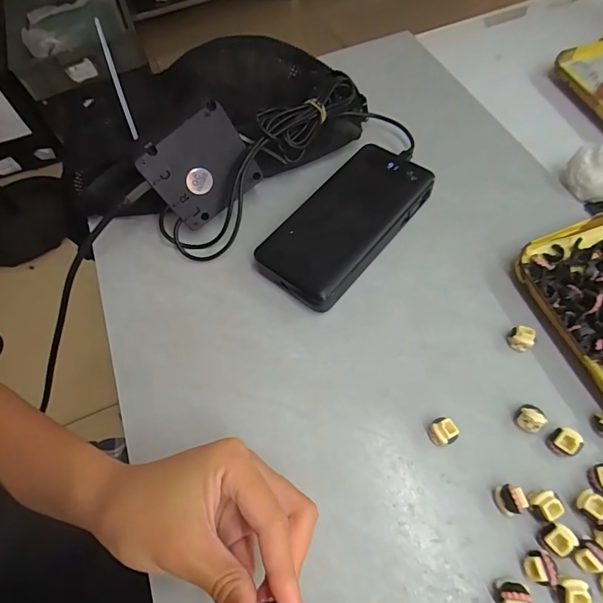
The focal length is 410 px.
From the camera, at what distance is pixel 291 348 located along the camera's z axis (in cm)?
30.3

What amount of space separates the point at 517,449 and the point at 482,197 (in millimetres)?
216

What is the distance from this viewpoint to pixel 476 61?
0.468 m

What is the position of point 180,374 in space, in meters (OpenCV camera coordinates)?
(-0.088, 0.053, 0.299)

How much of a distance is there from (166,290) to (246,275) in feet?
0.216

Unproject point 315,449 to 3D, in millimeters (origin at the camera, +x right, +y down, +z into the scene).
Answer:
(9, 96, 268)

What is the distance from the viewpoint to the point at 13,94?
1336 millimetres

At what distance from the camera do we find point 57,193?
1.451 meters

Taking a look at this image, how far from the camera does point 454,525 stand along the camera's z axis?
0.794 feet

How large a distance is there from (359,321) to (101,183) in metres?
0.251

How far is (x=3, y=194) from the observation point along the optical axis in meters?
1.439

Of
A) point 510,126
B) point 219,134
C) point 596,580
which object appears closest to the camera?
point 596,580

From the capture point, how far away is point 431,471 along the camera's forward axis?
258 mm

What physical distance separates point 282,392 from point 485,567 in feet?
0.508

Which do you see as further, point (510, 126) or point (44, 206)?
point (44, 206)

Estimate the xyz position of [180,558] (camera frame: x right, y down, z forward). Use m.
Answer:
(-0.055, 0.118, 0.189)

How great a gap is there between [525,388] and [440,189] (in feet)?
0.608

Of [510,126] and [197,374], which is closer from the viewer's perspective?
[197,374]

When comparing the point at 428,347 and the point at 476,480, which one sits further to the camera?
the point at 428,347

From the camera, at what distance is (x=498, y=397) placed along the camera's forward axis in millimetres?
275

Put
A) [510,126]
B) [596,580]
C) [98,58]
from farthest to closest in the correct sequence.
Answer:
[98,58]
[510,126]
[596,580]

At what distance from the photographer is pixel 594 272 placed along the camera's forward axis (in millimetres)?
300

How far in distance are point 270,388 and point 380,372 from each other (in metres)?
0.078
